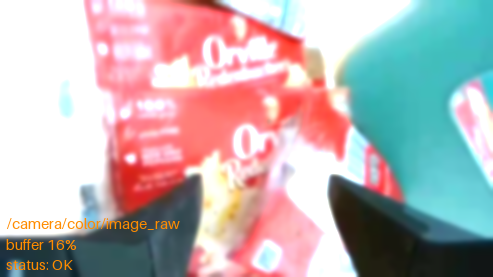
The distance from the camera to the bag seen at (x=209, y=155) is 11.6 centimetres.
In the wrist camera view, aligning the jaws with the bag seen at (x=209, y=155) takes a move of 2.8 centimetres to the left and 0.8 centimetres up.
